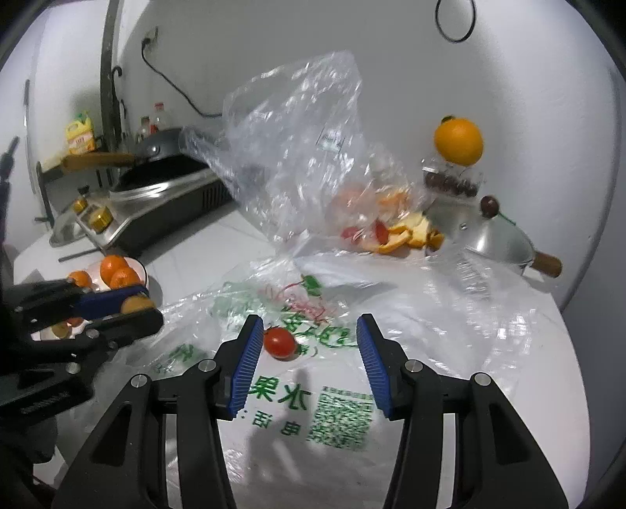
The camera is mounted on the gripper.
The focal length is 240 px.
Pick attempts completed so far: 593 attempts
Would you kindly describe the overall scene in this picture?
A white table holds clear plastic bags, some fruit and a metal pan, with a stove and another pan at the left. Black gripper fingers with blue pads reach in from the bottom, near a small red tomato lying on a bag with green printing. A plain, pale wall is behind the table.
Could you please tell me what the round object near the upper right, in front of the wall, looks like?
It looks like an orange resting on top of a clear container.
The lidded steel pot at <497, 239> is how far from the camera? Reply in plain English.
The camera sees the lidded steel pot at <497, 239> at a depth of 249 millimeters.
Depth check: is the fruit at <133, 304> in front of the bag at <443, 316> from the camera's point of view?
yes
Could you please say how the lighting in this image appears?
Fairly even, somewhat dim indoor lighting.
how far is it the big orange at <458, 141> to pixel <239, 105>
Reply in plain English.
The segment joining the big orange at <458, 141> and pixel <239, 105> has a length of 349 millimeters.
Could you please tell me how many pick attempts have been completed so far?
So far, 593 attempts have been completed.
